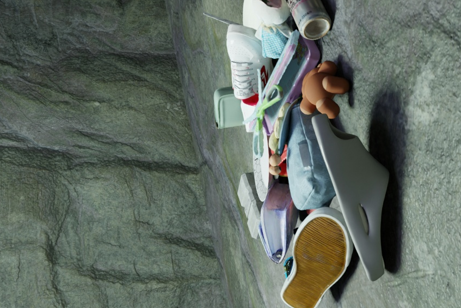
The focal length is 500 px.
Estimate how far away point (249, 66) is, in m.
1.014
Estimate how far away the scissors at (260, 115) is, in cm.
90.8
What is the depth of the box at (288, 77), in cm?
93.8
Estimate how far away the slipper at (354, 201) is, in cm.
71.3
